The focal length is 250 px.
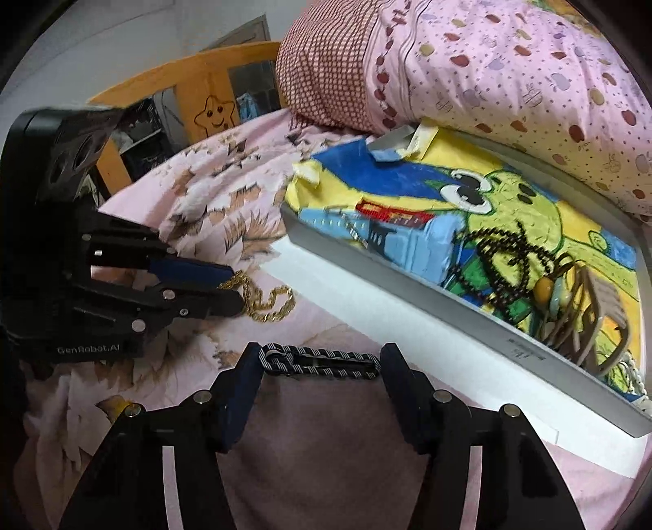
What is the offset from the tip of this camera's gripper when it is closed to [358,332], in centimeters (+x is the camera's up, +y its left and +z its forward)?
(1.0, -1.9, 0.6)

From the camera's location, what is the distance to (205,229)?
21.9 cm

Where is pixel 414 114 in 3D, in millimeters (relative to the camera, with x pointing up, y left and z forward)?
(204, -111, 235)

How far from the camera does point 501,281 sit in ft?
0.447

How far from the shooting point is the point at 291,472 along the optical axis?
89 mm

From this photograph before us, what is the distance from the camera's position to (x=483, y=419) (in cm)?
6.3

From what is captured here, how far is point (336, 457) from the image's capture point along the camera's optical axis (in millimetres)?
93

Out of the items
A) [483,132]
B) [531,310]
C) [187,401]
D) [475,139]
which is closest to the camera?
[187,401]

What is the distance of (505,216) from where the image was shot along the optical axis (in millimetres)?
176

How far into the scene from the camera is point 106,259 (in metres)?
0.116

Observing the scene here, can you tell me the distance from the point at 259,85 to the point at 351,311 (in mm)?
1588

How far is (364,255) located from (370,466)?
107mm

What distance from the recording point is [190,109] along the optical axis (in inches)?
13.25

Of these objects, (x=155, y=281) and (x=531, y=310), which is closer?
(x=531, y=310)

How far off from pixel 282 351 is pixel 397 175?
0.214 m

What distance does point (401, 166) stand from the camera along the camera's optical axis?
9.78 inches

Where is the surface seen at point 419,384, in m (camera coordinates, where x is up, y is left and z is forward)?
(-0.037, -0.036, 0.083)

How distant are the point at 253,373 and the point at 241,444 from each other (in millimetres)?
40

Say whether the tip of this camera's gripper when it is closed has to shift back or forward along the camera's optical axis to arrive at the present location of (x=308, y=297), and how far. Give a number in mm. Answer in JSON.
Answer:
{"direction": "forward", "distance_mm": 28}

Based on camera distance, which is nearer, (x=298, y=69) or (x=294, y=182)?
(x=294, y=182)

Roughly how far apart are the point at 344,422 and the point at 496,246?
0.159 meters

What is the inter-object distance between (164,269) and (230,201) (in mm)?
136

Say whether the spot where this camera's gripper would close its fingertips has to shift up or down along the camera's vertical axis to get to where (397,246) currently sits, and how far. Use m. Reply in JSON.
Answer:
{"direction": "up", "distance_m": 0.056}

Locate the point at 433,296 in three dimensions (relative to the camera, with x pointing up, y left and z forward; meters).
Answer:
(-0.006, -0.056, 0.117)

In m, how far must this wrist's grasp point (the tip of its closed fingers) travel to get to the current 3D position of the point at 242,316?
0.059

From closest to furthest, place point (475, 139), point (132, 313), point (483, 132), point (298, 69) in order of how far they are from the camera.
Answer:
point (132, 313), point (483, 132), point (475, 139), point (298, 69)

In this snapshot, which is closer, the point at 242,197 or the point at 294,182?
the point at 294,182
